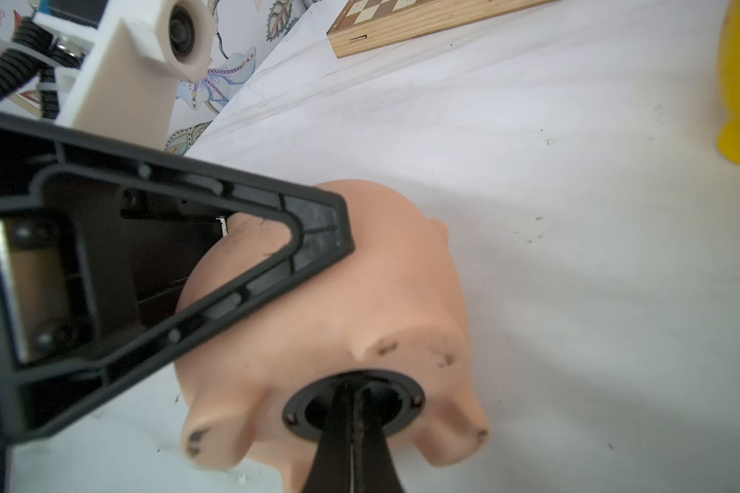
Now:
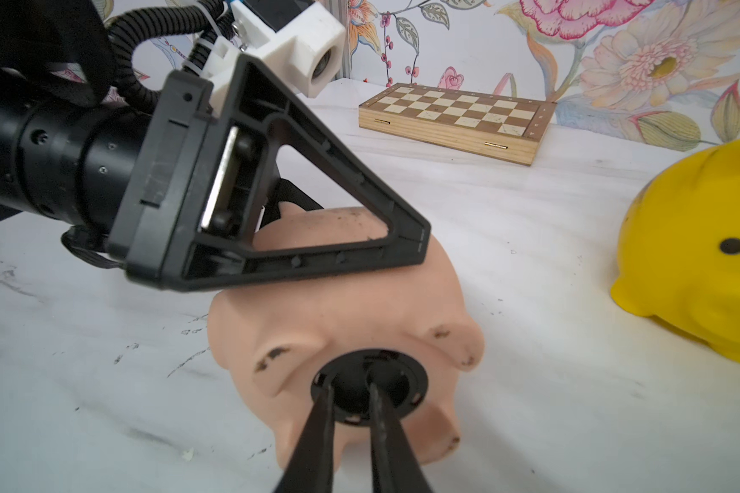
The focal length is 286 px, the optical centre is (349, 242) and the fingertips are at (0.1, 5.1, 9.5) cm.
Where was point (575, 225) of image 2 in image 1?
[646, 59]
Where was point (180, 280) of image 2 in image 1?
[28, 433]
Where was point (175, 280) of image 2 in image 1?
[23, 436]
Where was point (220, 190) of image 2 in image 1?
[21, 304]
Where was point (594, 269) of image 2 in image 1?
[688, 117]
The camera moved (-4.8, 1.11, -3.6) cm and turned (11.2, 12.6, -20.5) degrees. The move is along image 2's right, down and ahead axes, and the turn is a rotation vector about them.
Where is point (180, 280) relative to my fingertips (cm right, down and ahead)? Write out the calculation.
Match in image 1: (28, 433)
Lens distortion: small
With the camera's turn undone = (28, 433) rotated by (-11.2, -12.6, 20.5) degrees = (-353, 408)
Disparity in x = -353 - 180 = -533 px
Pixels from centre = -353 - 349 = -702 px
Depth = (focal length · move right - pixels from centre · move ahead) / disparity = (286 · (-4.8) - (-702) · (-3.6)) / (-533) = (-1372.8 - 2527.2) / (-533) = -3900 / (-533) = 7.3 cm
Right of the camera = (x - centre x) · depth / focal length = (180 - 349) · 7.3 / 286 = -4.3 cm
Down from the camera = (y - centre y) · depth / focal length = (280 - 242) · 7.3 / 286 = 1.0 cm
Offset = (right, down, depth) - fingertips = (-4.3, 1.0, 7.3) - (0.1, 5.1, 9.5) = (-4.4, -4.1, -2.2) cm
Is that point where the fingertips would close? no
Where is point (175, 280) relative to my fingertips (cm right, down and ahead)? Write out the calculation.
Match in image 1: (23, 436)
Lens distortion: small
With the camera's turn undone = (23, 436) rotated by (-11.2, -12.6, 20.5) degrees = (-369, 411)
Disparity in x = -369 - 175 = -544 px
Pixels from centre = -369 - 349 = -718 px
Depth = (focal length · move right - pixels from centre · move ahead) / disparity = (286 · (-4.8) - (-718) · (-3.6)) / (-544) = (-1372.8 - 2584.8) / (-544) = -3957.6 / (-544) = 7.3 cm
Right of the camera = (x - centre x) · depth / focal length = (175 - 349) · 7.3 / 286 = -4.4 cm
Down from the camera = (y - centre y) · depth / focal length = (280 - 242) · 7.3 / 286 = 1.0 cm
Offset = (right, down, depth) - fingertips = (-4.4, 1.0, 7.3) - (0.1, 5.1, 9.5) = (-4.5, -4.1, -2.2) cm
Is that point where the fingertips would close? no
